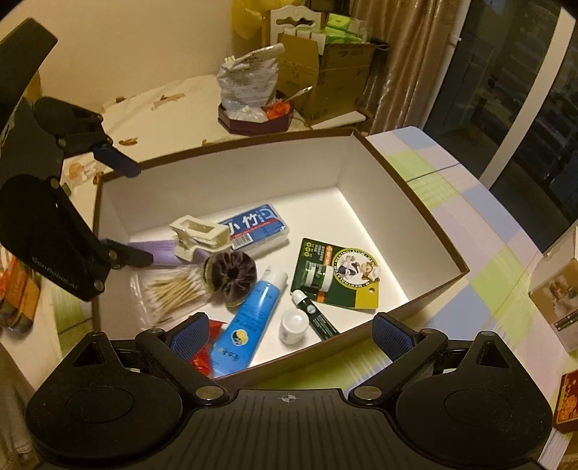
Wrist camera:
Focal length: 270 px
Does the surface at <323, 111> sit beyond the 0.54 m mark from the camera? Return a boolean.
true
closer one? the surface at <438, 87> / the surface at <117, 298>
the surface at <117, 298>
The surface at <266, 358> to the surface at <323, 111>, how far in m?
1.14 m
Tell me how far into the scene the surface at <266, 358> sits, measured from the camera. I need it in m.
0.28 m
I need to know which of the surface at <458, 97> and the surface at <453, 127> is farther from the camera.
the surface at <453, 127>
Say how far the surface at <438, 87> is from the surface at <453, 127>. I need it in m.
1.13 m
